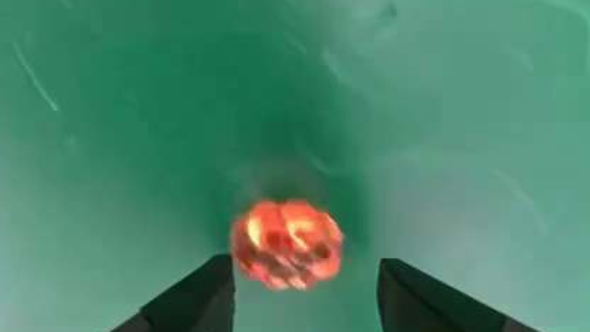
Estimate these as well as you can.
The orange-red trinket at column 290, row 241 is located 11 millimeters from the end effector's fingertips.
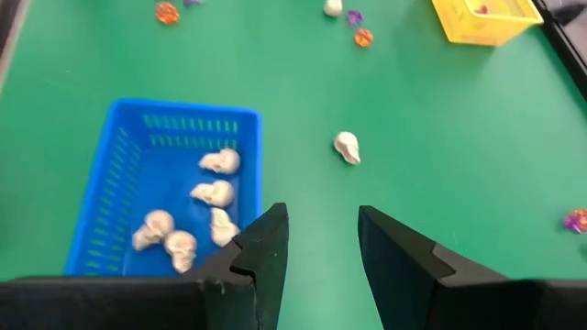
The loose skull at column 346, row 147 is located 193 millimeters from the end effector's fingertips.
